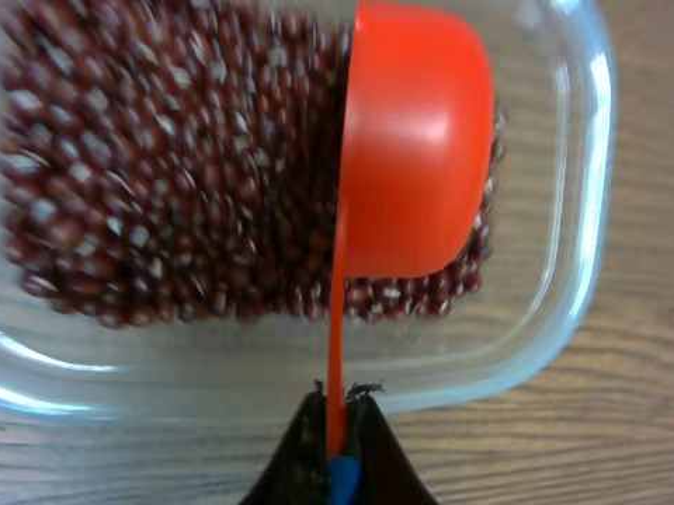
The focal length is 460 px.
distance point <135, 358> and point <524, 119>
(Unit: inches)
7.2 inches

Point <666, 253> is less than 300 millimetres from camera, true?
Yep

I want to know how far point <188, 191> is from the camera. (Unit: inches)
5.1 inches

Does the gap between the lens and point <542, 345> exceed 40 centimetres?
Nope

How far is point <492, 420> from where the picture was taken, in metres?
0.202 metres

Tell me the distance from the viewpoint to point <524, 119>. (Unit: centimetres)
19.7 centimetres

